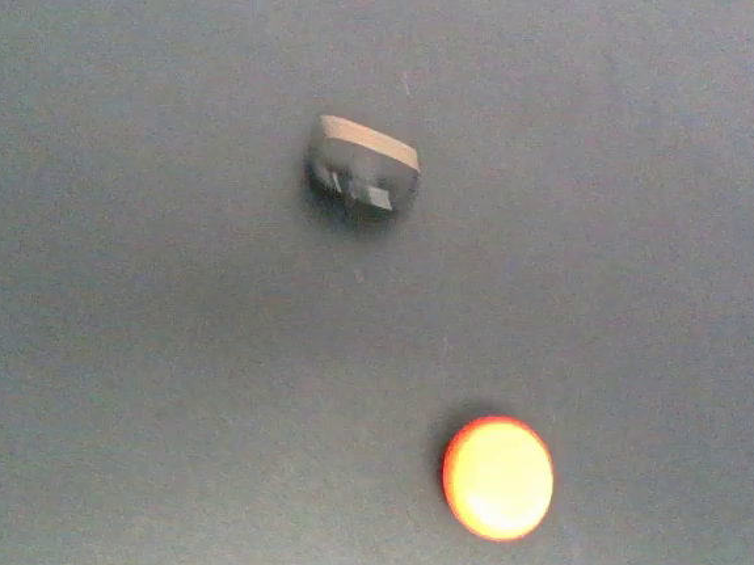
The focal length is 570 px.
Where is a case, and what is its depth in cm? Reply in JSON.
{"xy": [498, 477], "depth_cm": 22.9}
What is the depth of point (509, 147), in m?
0.300
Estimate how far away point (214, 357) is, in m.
0.227
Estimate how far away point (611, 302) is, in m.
0.293
